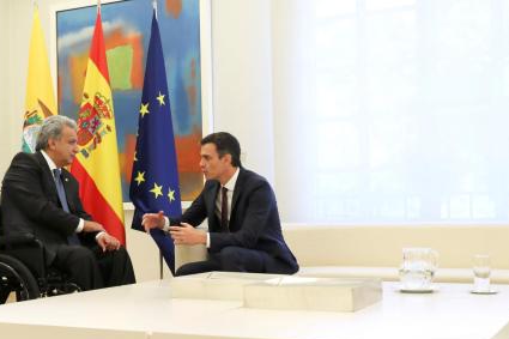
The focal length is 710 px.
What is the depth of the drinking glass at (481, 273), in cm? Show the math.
Endpoints: (481, 254), (481, 293)
Physical span: about 12.2 cm
Span in the image = 293 - 254 = 39 px
Distance = focal length * physical span / span in the image = 710 * 12.2 / 39 = 222.1 cm
